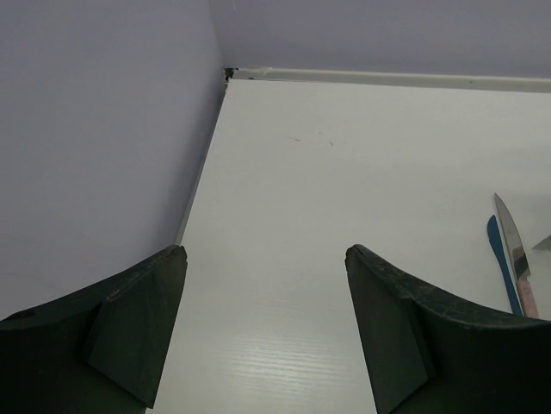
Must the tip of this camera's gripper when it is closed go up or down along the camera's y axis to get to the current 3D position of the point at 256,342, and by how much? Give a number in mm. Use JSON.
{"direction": "down", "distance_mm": 125}

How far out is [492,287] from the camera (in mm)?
378

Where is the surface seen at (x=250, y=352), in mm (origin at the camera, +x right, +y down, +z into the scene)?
(-30, 149, 358)

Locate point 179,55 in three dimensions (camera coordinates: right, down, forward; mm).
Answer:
(-133, -211, 453)

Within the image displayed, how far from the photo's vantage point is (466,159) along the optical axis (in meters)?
0.47

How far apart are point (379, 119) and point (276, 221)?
238mm

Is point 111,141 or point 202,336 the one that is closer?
point 111,141

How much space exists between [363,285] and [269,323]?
0.27 meters

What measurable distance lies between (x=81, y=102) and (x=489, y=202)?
474 mm

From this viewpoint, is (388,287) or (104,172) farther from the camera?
(104,172)

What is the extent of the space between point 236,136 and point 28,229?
1.071 ft

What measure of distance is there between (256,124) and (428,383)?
496mm

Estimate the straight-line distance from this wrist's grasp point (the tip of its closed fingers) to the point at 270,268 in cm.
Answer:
26.1

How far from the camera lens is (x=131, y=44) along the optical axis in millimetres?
342

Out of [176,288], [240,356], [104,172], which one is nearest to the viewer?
[176,288]

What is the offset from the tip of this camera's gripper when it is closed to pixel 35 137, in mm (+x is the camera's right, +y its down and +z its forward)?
(-169, -70, 91)

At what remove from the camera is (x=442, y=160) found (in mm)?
475

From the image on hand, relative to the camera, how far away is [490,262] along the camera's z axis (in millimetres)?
394

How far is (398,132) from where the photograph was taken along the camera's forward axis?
50.6 cm

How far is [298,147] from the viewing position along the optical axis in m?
0.50

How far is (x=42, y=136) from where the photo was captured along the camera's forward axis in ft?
0.81

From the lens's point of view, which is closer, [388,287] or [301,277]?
[388,287]

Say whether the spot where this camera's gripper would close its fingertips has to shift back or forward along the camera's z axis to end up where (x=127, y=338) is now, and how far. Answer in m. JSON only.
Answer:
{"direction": "back", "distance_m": 0.056}

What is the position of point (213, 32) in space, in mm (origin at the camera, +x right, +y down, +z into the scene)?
(-109, -301, 562)

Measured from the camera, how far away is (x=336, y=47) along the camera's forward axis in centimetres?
57.1

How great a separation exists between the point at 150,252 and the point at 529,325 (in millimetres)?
432

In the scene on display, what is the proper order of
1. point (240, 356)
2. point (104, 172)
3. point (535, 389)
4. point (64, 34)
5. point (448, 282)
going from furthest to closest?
point (448, 282), point (240, 356), point (104, 172), point (64, 34), point (535, 389)
